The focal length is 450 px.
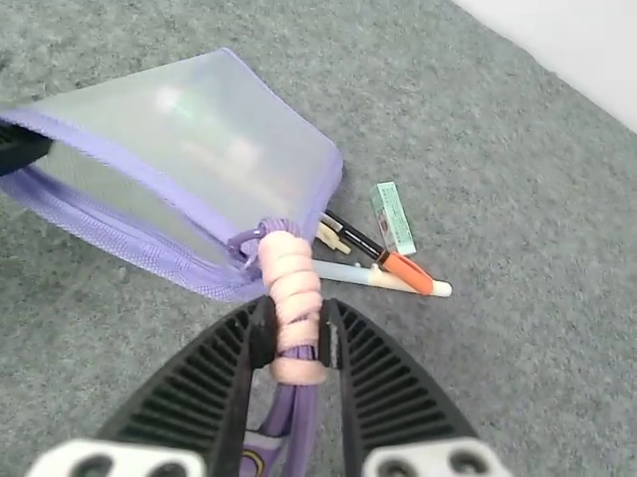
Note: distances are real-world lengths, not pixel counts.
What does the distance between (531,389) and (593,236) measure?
0.168m

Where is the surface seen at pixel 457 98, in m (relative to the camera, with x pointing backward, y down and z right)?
(-0.425, -0.133, 0.122)

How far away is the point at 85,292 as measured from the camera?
0.275 metres

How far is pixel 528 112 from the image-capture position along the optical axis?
0.450 metres

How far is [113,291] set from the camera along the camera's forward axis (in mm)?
281

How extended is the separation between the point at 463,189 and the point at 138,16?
296mm

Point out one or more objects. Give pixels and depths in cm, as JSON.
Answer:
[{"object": "orange cap", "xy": [409, 273], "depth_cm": 33.1}, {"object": "dark pen", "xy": [350, 236], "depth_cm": 33.9}, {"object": "green eraser", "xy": [393, 218], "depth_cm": 34.6}]

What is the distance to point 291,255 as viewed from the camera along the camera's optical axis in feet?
0.460

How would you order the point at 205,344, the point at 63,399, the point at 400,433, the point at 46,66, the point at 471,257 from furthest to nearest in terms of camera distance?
the point at 471,257 > the point at 46,66 > the point at 63,399 > the point at 205,344 > the point at 400,433

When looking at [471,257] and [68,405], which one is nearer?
[68,405]

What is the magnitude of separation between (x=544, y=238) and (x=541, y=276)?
37mm

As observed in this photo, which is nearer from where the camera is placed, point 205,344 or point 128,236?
point 205,344

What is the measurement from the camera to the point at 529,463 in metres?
0.333

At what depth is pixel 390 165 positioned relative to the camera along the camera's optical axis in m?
0.378

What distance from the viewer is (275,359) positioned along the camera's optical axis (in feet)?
0.412

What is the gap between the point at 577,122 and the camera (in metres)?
0.470

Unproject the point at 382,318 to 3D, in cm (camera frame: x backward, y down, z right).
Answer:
(-33.3, 5.9, 4.1)

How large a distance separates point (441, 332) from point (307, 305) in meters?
0.238
